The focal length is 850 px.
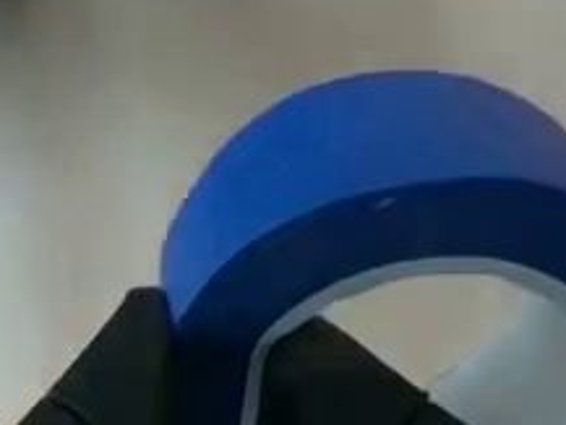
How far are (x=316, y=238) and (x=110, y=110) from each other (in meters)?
0.107

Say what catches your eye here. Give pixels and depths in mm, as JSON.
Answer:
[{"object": "blue tape roll", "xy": [439, 295], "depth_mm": 172}]

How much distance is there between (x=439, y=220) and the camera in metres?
0.085

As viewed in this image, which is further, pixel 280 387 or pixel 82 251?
pixel 82 251

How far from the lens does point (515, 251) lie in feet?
0.289

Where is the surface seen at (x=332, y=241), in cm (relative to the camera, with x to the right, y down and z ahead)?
(0.4, 0.3, 8.4)

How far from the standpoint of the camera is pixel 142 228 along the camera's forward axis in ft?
0.601

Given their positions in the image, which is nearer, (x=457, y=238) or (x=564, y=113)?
(x=457, y=238)

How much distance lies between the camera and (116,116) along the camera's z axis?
0.180 meters

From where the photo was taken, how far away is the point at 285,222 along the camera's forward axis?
0.083 metres

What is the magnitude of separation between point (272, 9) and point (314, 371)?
103mm

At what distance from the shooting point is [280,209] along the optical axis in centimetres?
8.5

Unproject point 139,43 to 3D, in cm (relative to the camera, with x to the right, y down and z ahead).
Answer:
(-3.1, -3.6, 17.6)

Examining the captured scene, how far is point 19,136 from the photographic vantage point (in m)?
0.186

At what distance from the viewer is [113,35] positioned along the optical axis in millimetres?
177

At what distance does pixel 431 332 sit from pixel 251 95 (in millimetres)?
59

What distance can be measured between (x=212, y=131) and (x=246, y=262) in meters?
0.095

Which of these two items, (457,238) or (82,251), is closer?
(457,238)
